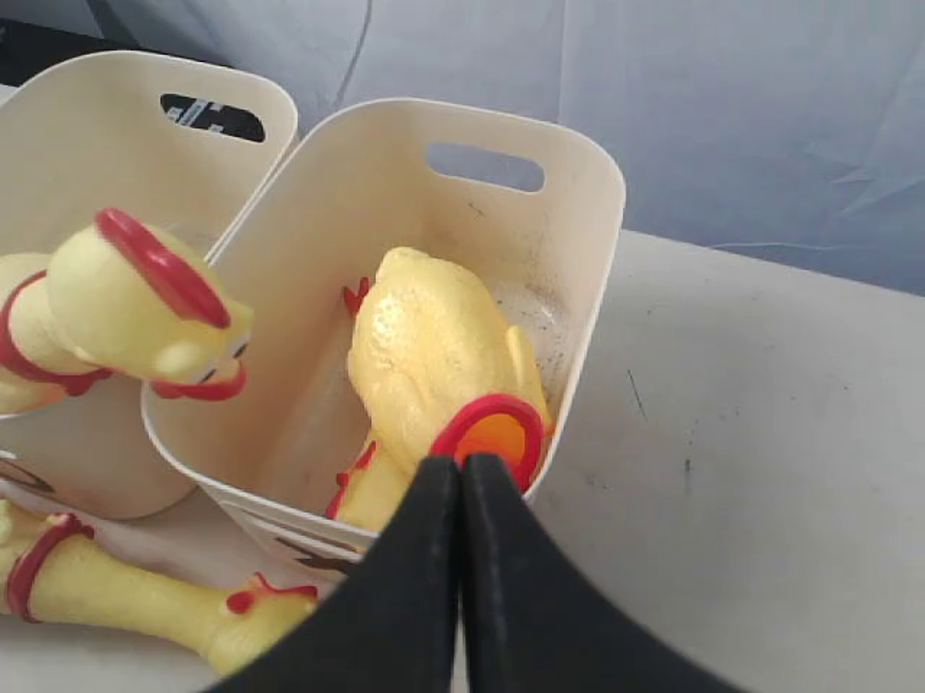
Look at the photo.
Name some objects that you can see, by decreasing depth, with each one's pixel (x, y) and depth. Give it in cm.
- beige plastic bin: [84, 136], 46.2 cm
- beige plastic bin: [362, 185], 43.0 cm
- yellow rubber chicken: [52, 569], 33.6 cm
- yellow rubber chicken: [434, 363], 30.0 cm
- yellow rubber chicken: [120, 293], 17.2 cm

